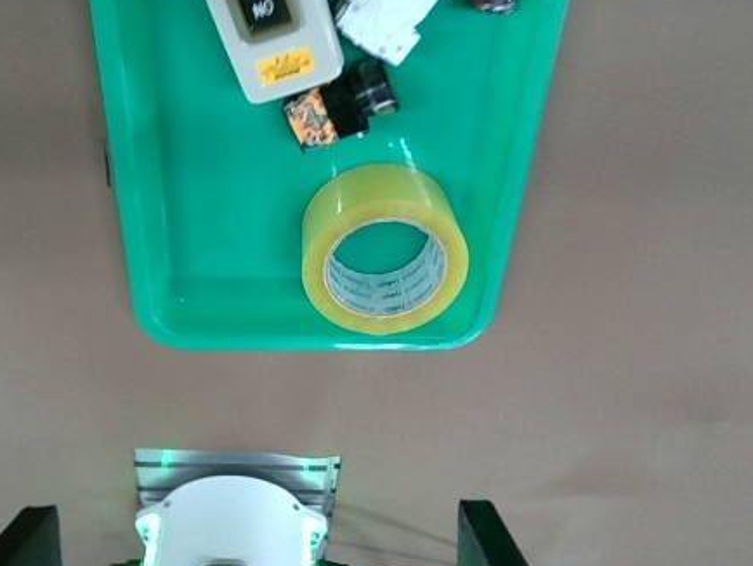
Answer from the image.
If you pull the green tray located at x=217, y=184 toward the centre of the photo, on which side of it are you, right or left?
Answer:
right
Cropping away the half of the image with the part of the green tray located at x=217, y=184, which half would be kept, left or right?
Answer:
right
